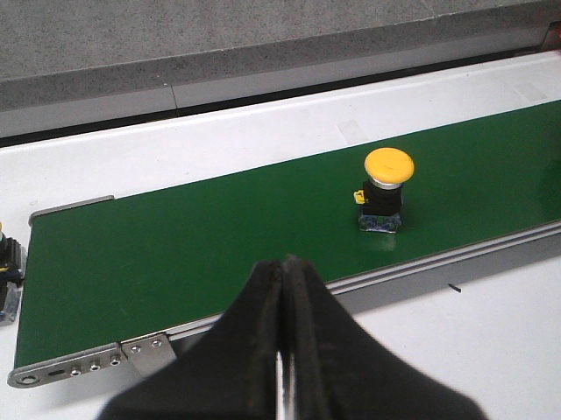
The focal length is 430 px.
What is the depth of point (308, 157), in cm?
44.9
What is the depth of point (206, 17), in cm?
60.2
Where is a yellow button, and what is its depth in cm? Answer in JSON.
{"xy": [388, 165], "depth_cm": 34.3}
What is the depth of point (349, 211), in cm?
39.9
